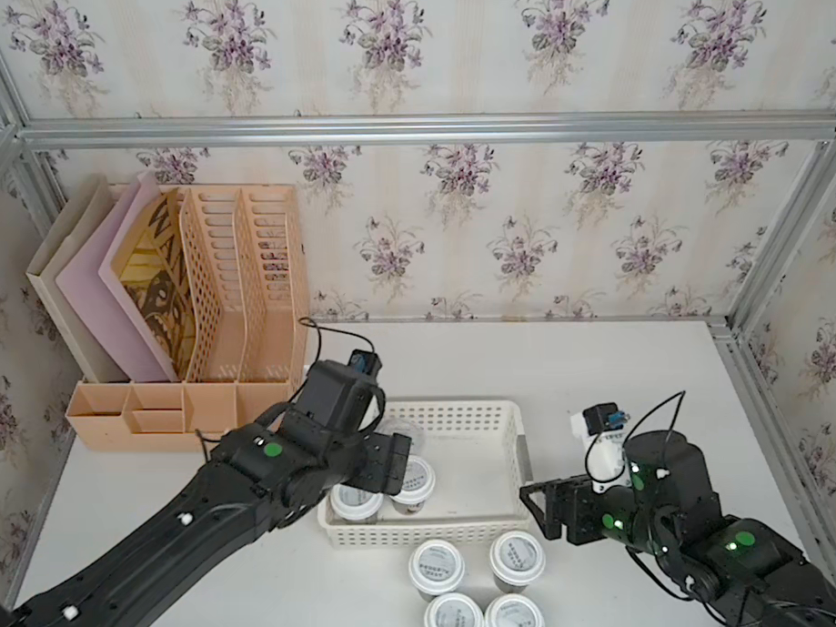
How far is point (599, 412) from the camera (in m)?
0.705
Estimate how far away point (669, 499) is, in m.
0.603
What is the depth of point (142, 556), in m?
0.471
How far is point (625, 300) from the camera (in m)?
1.252
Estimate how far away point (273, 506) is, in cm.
54.1
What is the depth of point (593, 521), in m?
0.704
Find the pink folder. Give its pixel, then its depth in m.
(115, 321), 0.935 m
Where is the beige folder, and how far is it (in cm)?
(88, 350), 96.3 cm
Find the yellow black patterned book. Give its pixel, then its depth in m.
(168, 316), 1.033 m
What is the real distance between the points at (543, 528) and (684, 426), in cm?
47.7
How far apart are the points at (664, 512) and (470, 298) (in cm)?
70.8
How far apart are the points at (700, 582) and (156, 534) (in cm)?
44.1
